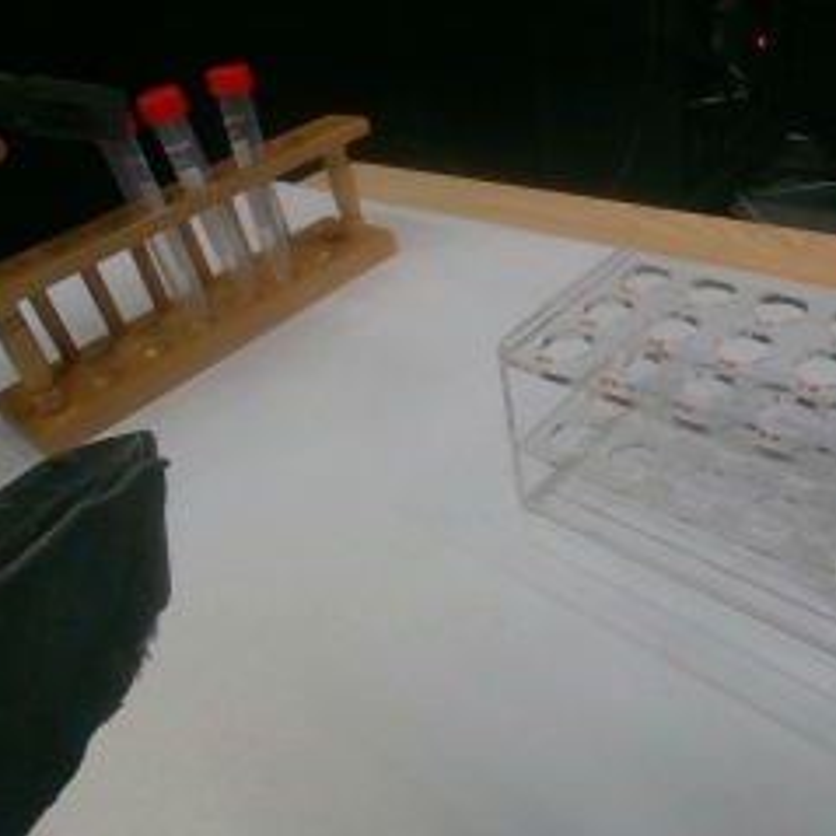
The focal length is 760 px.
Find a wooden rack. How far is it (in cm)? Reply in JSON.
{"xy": [78, 390], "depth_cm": 38.6}
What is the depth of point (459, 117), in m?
1.579
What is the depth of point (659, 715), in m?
0.214
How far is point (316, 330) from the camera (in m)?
0.427
